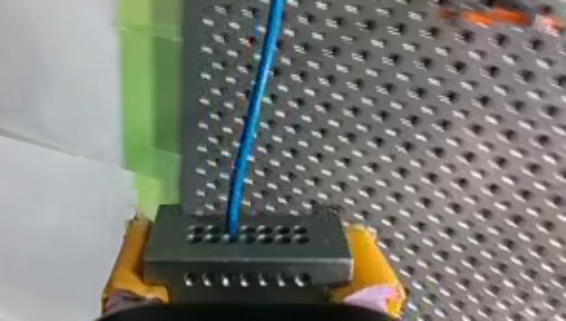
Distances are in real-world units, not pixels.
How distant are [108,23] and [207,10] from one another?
0.083 meters

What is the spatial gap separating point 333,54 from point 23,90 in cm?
26.8

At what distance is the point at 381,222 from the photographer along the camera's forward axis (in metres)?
0.435

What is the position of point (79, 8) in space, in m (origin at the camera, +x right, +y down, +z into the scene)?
(-0.155, -0.116, 0.430)

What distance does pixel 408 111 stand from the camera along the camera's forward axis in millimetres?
397

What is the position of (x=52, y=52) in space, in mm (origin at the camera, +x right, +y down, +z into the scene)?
(-186, -87, 452)

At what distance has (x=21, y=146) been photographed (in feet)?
1.638

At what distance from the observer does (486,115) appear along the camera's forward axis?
0.385m

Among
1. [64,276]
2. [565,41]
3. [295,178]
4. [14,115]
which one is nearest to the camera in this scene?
[565,41]

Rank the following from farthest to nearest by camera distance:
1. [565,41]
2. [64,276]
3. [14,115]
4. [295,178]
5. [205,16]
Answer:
[64,276]
[14,115]
[295,178]
[205,16]
[565,41]

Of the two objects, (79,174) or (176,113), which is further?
(79,174)

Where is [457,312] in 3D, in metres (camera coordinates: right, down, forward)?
(0.132, 0.115, 0.449)

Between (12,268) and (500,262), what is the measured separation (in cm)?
46.7

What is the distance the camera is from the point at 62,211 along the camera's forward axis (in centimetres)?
52.3

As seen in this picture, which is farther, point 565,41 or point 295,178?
point 295,178

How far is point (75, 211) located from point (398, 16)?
0.330 meters

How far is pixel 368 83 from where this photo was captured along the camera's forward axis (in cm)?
39.6

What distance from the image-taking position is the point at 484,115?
38.5 cm

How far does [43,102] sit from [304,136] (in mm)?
228

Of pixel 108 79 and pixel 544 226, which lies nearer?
pixel 544 226

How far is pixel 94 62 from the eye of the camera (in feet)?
1.457

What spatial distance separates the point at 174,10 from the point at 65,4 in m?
0.092

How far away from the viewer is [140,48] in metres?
0.429
